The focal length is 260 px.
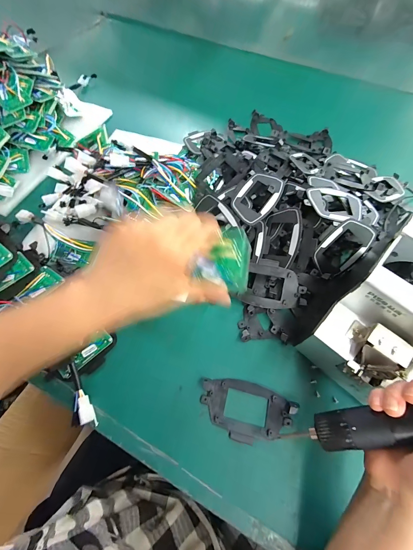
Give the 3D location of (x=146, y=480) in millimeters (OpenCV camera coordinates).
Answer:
(-97, 332, 416)

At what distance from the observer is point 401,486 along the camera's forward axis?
0.685 ft

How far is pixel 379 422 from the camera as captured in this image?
22.8 cm

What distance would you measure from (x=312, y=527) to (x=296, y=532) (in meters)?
0.02

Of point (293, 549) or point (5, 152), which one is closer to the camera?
point (293, 549)

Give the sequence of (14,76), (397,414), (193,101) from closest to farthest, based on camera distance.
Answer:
(397,414)
(14,76)
(193,101)

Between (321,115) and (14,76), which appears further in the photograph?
(321,115)

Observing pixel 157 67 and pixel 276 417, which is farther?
pixel 157 67

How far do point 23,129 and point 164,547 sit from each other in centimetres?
72.2

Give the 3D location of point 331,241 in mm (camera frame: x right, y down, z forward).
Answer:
(193, -51, 398)

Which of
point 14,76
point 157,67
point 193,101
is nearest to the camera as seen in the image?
point 14,76

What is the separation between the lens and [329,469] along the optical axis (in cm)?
30.5

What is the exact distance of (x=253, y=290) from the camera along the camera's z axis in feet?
1.30

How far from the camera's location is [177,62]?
0.76m

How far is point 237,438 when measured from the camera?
0.32 meters

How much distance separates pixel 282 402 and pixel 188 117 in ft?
2.93

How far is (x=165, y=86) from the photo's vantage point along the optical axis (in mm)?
785

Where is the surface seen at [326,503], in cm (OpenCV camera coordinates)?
(13.5, 25.8, 29.0)

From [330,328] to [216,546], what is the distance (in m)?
0.35

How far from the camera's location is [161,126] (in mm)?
845

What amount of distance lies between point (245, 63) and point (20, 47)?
24.74 inches

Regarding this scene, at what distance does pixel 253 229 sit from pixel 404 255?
0.646 ft

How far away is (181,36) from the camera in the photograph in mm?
727
